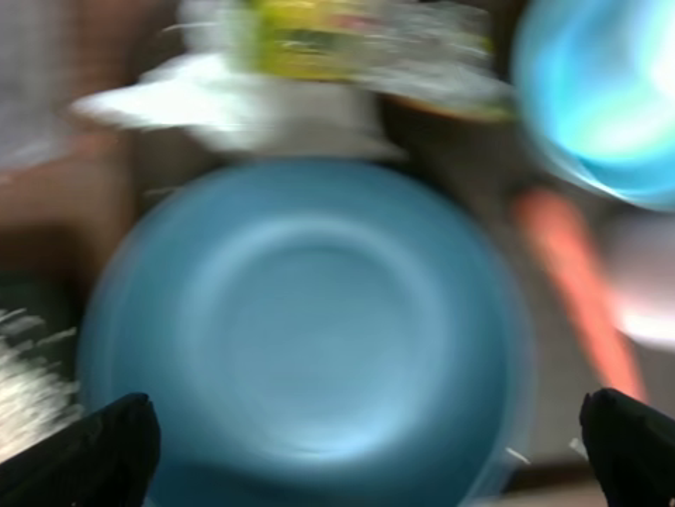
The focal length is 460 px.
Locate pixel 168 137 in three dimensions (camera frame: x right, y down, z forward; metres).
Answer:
(-0.094, -0.065, 0.261)

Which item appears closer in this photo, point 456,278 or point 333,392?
point 456,278

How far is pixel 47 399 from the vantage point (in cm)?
26.4

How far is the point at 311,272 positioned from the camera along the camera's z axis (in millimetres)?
258

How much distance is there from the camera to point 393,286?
256 mm

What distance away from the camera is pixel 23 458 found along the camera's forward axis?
68mm

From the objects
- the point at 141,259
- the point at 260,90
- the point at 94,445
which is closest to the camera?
the point at 94,445

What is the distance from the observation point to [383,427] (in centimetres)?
25.7

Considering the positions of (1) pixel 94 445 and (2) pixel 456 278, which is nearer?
(1) pixel 94 445

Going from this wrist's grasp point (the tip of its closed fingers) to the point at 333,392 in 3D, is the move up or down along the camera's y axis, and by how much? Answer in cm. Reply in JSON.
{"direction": "down", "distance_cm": 4.4}

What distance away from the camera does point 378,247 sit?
9.97 inches

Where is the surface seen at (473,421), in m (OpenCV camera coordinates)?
(0.070, 0.086, 0.229)

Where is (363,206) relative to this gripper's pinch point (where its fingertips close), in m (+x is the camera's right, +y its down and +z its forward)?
(0.008, -0.058, 0.143)

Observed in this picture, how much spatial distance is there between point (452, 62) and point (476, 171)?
6.2 cm

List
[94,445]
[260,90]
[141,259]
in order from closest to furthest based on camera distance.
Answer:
[94,445] → [141,259] → [260,90]

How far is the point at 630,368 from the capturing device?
243 mm

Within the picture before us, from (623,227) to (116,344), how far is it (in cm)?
27.8

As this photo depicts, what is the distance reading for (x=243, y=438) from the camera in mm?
257

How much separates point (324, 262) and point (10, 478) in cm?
20.0

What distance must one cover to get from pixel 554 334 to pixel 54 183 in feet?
0.98

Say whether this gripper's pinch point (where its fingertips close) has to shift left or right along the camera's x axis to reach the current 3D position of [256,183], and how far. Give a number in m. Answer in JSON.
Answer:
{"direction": "left", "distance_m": 0.044}

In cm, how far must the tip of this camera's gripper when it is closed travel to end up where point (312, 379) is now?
17.0

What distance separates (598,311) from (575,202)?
6.5cm

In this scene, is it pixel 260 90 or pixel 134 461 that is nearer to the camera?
pixel 134 461

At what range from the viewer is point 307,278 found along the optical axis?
0.848 ft

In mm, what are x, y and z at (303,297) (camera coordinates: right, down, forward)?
(-19, 25, 259)

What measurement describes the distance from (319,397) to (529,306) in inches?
5.17
